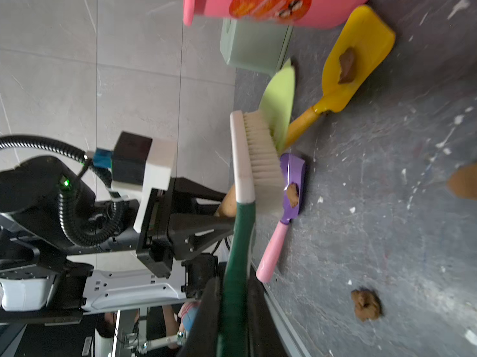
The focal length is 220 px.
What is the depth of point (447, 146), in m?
0.153
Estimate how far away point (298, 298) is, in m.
0.322
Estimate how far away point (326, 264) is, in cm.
26.7
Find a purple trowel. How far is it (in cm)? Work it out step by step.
Position in the image: (292, 164)
Edge pixels: (269, 281), (295, 156)
Apparent span = sqrt((295 - 269)^2 + (281 - 156)^2) = 128 px
True span ≈ 19.5 cm
Depth = focal length * true span / apparent span = 220 * 19.5 / 128 = 33.5 cm
